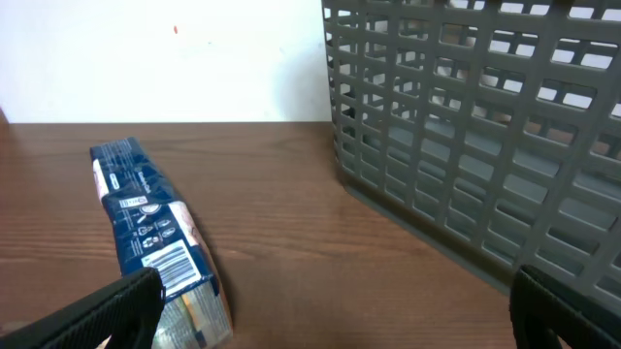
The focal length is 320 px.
> Find the distance between the spot at pixel (308, 120) and the camera. I need it in millimeters. Roughly is fine. Write numbers in words.
Six hundred twenty-seven millimetres.
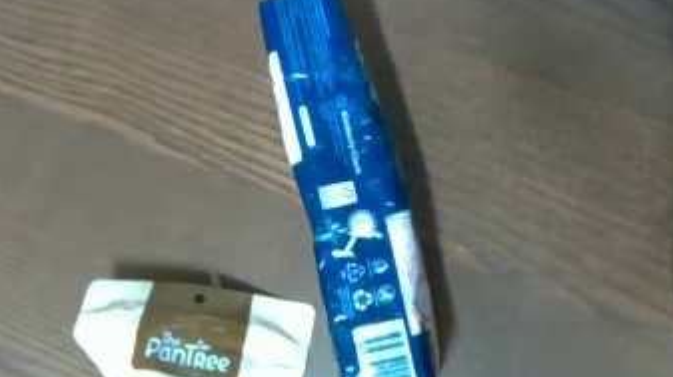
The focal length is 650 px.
> Find the distance between the spot at pixel (376, 30) and the camera. I need it in millimeters. Roughly is fine. Write numbers in words.
Four hundred ninety millimetres.
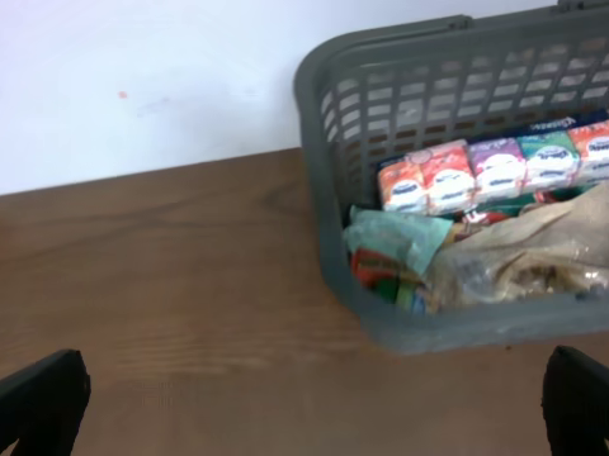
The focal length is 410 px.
> Find the distance between the spot at pixel (308, 174) and the camera. I need it in millimeters. Roughly is fine. Write numbers in words.
Three hundred forty millimetres.
